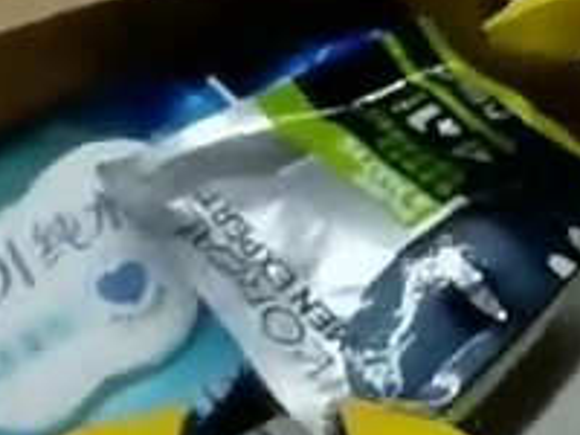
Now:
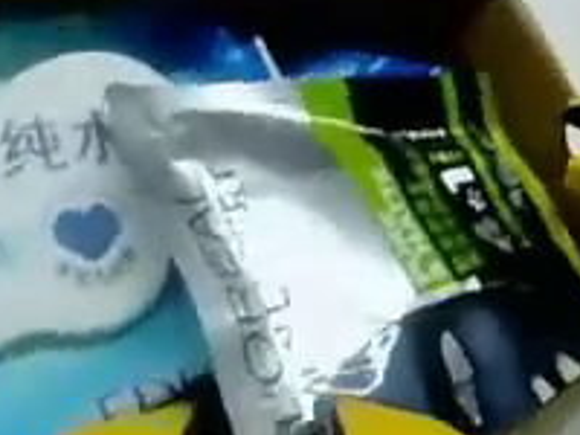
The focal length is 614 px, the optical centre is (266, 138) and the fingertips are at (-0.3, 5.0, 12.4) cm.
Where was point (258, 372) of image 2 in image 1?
[282, 337]
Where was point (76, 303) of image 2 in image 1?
[135, 341]
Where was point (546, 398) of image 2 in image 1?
[568, 273]
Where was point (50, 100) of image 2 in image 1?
[61, 196]
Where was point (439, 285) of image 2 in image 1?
[426, 214]
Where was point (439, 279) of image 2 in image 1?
[425, 209]
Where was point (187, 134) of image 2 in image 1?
[175, 178]
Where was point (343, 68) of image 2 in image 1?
[294, 68]
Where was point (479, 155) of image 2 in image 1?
[442, 88]
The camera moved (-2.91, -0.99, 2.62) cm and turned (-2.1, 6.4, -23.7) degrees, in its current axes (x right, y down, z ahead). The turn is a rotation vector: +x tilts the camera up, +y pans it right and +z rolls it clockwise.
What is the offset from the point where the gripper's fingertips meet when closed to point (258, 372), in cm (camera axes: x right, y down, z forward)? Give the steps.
In image 1: (282, 337)
Lens distortion: noticeable, but triangulation still works here
With the camera's turn undone = (282, 337) rotated by (2.1, -6.4, 23.7) degrees = (138, 291)
Shift in x = 138 - 258 = -120 px
Pixels from centre = 138 - 266 = -128 px
Depth = (focal length * move right - pixels from centre * move ahead) / shift = (614 * (-2.91) - (-128) * 2.62) / (-120) = (-1786.74 - (-335.36)) / (-120) = -1451.38 / (-120) = 12.1 cm
Right of the camera ≈ -0.2 cm
Down from the camera ≈ 4.9 cm
From the fingertips = (right, down, depth) - fingertips = (-0.2, 4.9, 12.1) - (-0.3, 5.0, 12.4) = (0.1, -0.1, -0.3) cm
Would the fingertips close on that exact spot? yes
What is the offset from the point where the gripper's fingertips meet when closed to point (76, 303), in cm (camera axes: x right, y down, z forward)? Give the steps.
In image 1: (135, 341)
Lens distortion: noticeable, but triangulation still works here
With the camera's turn undone = (135, 341) rotated by (2.1, -6.4, 23.7) degrees = (-4, 238)
Shift in x = -4 - 76 = -80 px
Pixels from centre = -4 - 266 = -270 px
Depth = (focal length * move right - pixels from centre * move ahead) / shift = (614 * (-2.91) - (-270) * 2.62) / (-80) = (-1786.74 - (-707.4)) / (-80) = -1079.34 / (-80) = 13.5 cm
Right of the camera ≈ -4.4 cm
Down from the camera ≈ 3.9 cm
From the fingertips = (right, down, depth) - fingertips = (-4.4, 3.9, 13.5) - (-0.3, 5.0, 12.4) = (-4.1, -1.1, 1.1) cm
Would the fingertips close on that exact spot? maybe
